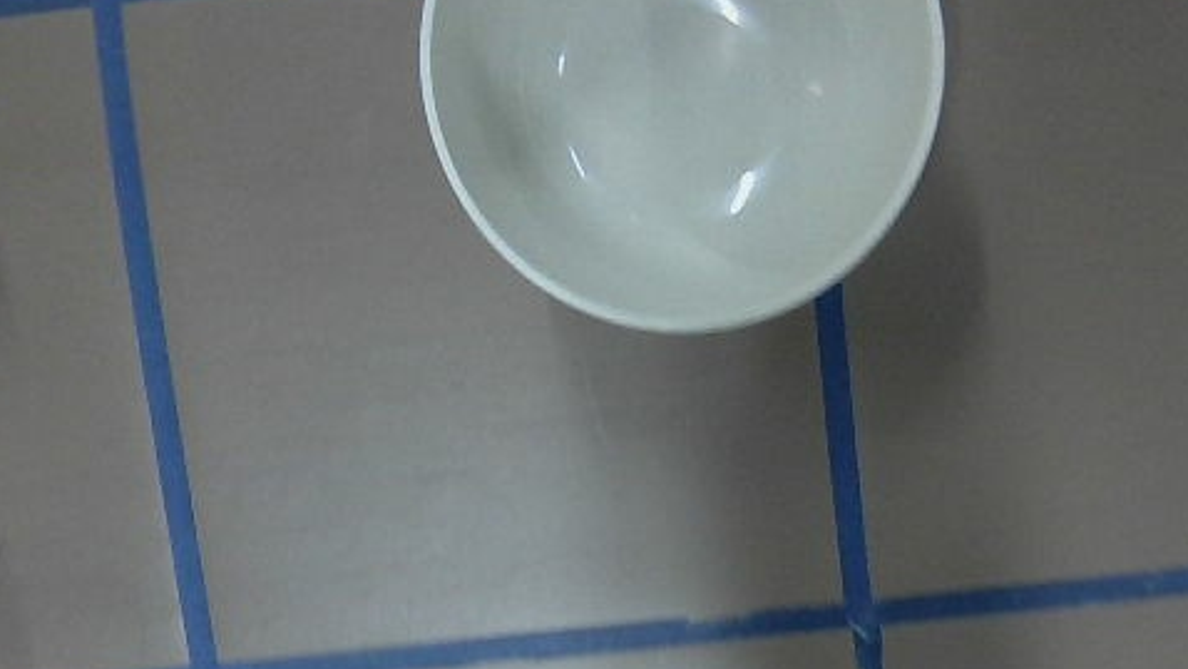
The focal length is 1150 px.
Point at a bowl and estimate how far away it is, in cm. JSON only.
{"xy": [682, 46], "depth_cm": 39.6}
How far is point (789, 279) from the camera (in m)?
0.350
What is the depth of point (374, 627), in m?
0.420
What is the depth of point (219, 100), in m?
0.400
